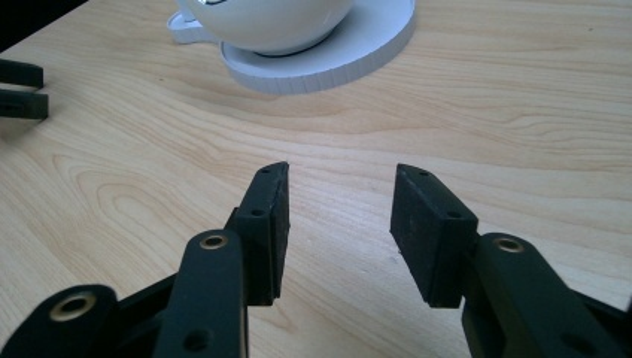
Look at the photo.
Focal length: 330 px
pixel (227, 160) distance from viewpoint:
8.4 inches
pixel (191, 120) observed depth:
9.8 inches
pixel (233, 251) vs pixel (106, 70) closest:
pixel (233, 251)
